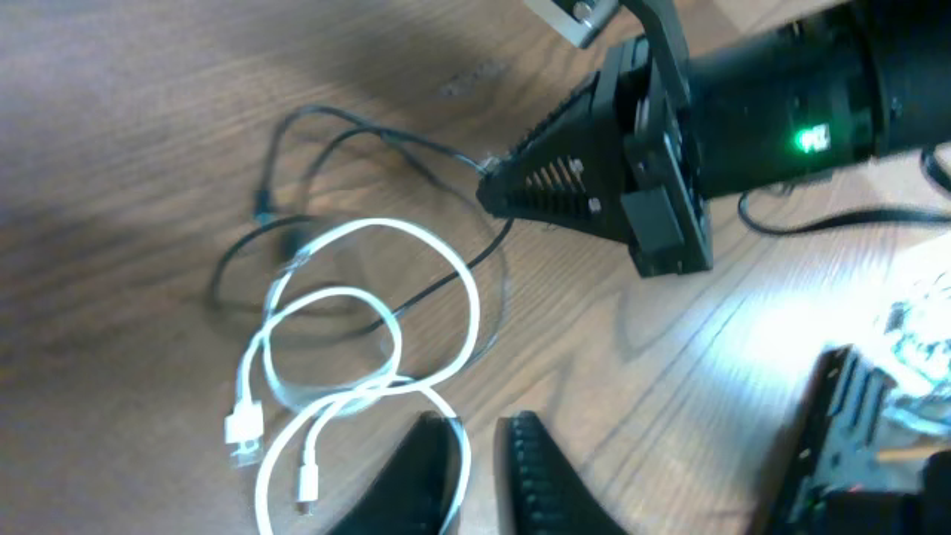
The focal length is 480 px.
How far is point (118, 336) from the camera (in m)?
0.24
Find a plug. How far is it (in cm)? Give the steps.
Pixel: (245, 421)
Edges: (244, 401), (244, 465)
Apparent size = 465 - 401 = 64 px
True size ≈ 3.2 cm
Depth = focal length × true size / apparent size = 480 × 3.2 / 64 = 24.0 cm
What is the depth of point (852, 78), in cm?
14.7
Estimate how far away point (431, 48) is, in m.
0.42
